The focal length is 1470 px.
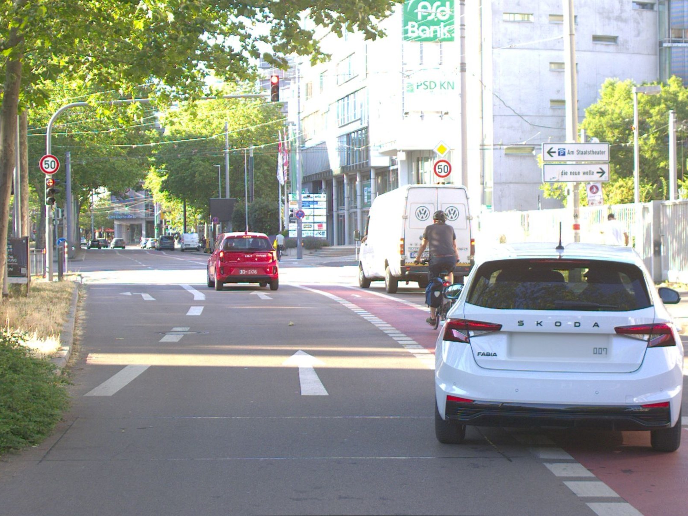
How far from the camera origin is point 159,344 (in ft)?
62.1

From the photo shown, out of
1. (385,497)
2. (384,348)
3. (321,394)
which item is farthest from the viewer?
(384,348)

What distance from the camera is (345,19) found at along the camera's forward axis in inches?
839

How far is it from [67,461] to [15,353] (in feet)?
6.31

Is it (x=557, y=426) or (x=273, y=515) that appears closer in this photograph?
(x=273, y=515)

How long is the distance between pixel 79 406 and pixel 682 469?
15.3 feet

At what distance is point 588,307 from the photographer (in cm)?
960

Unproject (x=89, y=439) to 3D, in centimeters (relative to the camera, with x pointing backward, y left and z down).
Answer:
(-1058, 183, 129)

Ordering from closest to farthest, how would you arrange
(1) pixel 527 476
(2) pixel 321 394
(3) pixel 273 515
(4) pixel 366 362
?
(3) pixel 273 515 → (1) pixel 527 476 → (2) pixel 321 394 → (4) pixel 366 362

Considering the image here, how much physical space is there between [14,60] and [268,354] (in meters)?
6.25

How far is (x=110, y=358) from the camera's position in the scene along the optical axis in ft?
55.6

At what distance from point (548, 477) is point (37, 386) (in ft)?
12.0

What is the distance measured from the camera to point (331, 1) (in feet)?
70.3

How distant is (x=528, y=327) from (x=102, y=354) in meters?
9.02

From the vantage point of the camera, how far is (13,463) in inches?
373

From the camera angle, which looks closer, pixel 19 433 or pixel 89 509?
pixel 89 509

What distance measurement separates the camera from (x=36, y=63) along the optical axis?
18.9m

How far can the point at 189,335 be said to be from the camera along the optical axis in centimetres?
2065

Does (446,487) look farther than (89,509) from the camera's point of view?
Yes

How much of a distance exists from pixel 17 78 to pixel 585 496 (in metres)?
12.8

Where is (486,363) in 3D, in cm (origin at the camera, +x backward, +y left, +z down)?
(-963, -93, 68)

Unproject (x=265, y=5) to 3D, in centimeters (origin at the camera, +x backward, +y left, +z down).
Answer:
(-2032, 108, -346)

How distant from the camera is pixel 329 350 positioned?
18.3m
